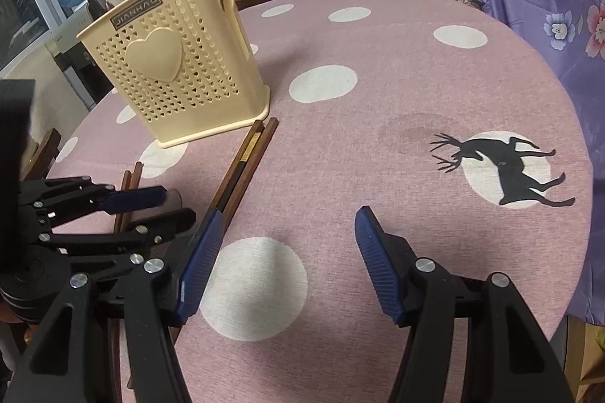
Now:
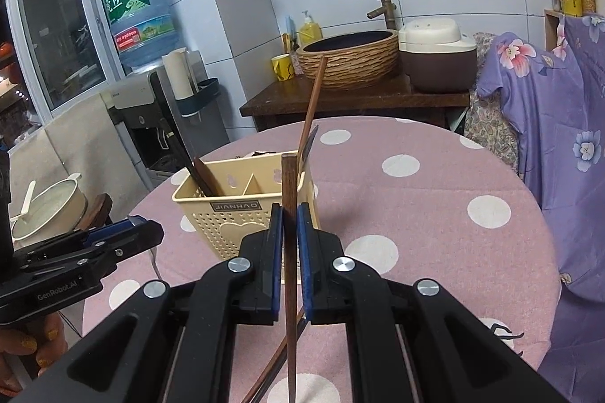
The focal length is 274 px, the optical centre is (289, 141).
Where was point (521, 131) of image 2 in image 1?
[484, 1]
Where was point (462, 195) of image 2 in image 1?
[424, 25]
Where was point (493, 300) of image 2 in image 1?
[497, 112]
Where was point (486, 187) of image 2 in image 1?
[451, 20]
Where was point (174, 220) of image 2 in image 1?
[111, 120]
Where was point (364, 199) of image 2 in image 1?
[309, 43]
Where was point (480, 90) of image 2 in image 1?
out of view
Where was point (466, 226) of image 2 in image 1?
[436, 47]
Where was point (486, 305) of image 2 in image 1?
[491, 118]
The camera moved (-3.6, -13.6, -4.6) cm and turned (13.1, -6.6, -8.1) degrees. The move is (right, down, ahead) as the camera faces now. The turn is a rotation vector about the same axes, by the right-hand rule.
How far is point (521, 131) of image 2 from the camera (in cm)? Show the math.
Match in image 1: (484, 1)
Lens distortion: too large to triangulate
Depth ≈ 52.3 cm
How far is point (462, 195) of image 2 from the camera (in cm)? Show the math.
Match in image 1: (424, 25)
Lens distortion: too large to triangulate
Depth ≈ 35.4 cm
